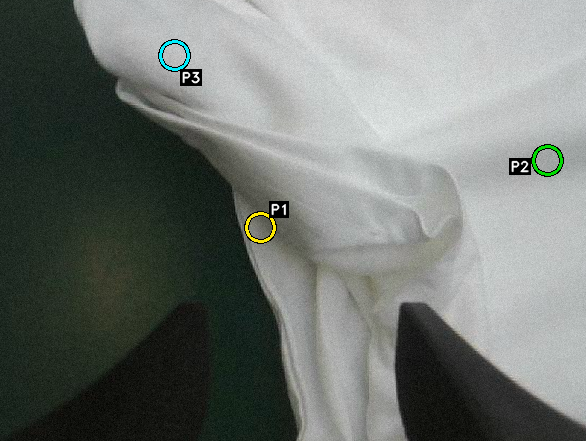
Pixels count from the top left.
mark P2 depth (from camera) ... 21.6 cm.
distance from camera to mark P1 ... 22.2 cm.
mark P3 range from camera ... 19.0 cm.
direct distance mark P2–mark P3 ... 15.2 cm.
